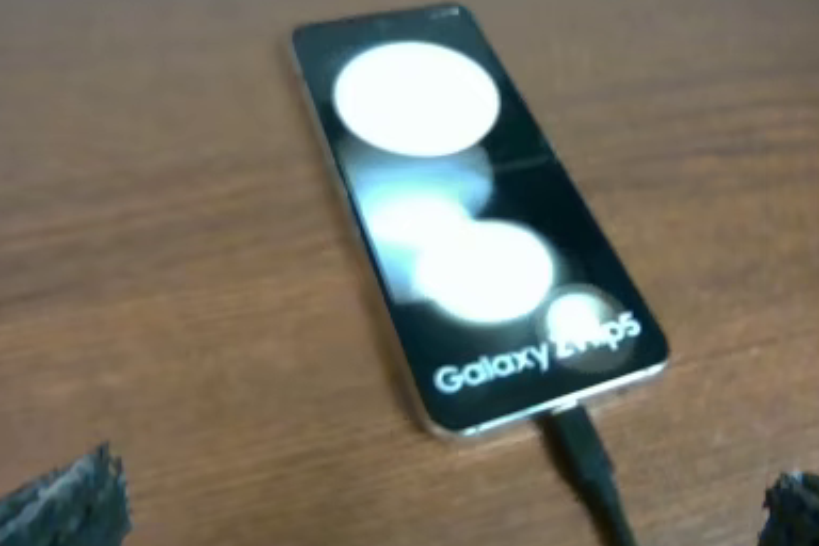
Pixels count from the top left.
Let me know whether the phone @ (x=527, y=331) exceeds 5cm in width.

yes

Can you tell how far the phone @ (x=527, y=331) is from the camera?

188mm

